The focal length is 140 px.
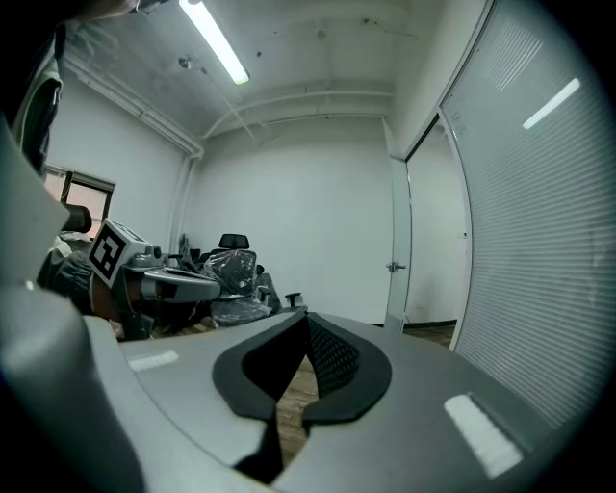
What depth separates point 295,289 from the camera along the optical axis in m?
1.915

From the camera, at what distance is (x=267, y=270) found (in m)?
1.993

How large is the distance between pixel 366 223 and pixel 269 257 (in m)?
1.384

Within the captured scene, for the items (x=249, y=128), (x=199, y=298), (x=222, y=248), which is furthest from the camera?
(x=249, y=128)

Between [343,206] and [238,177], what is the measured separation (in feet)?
5.831

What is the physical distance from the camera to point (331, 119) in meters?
1.983

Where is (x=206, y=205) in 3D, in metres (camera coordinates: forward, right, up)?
(2.248, -1.830, 0.689)

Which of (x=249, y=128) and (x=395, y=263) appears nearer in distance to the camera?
(x=395, y=263)

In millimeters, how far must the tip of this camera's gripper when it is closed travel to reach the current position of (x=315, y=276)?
1822

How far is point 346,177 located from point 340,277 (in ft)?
4.497

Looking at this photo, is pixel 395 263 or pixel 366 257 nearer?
pixel 395 263

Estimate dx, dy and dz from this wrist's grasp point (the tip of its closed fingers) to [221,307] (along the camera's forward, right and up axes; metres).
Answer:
(1.041, -0.783, -0.527)

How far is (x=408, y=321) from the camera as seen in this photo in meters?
1.540

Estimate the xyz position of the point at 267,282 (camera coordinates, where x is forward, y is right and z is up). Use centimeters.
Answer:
(187.0, -55.6, -51.8)

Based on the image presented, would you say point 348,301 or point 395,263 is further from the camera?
point 348,301

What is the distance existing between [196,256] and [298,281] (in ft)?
6.079

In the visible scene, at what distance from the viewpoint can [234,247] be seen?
1.520m

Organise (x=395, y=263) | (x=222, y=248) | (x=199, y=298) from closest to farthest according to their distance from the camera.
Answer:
(x=199, y=298) < (x=395, y=263) < (x=222, y=248)

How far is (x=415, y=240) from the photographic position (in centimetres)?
147.5

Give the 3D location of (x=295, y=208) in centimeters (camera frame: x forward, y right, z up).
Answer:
(198.0, -17.6, 49.4)

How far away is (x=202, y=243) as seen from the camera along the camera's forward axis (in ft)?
7.225

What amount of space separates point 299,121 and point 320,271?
2490mm

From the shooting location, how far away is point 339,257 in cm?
185.0

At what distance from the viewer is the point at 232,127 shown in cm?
206.8

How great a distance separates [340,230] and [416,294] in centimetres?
125.8

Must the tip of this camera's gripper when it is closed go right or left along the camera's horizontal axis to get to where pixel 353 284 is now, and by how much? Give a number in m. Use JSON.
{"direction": "right", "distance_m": 0.590}

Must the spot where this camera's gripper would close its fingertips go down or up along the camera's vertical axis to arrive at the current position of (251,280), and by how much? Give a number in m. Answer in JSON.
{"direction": "down", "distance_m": 0.337}
